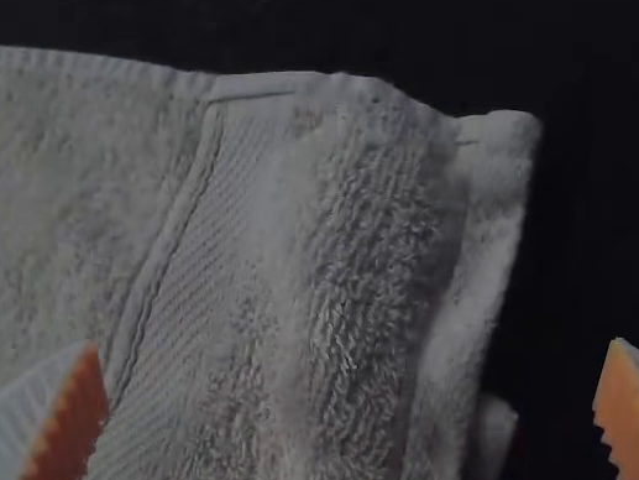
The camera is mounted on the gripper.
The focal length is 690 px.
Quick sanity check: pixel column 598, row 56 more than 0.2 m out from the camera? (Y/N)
N
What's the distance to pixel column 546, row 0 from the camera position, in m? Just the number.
0.156
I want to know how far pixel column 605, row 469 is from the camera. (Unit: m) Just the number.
0.132
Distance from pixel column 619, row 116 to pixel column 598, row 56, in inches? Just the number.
0.7
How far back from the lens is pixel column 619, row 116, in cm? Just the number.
14.3
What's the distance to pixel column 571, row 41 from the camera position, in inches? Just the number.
6.0
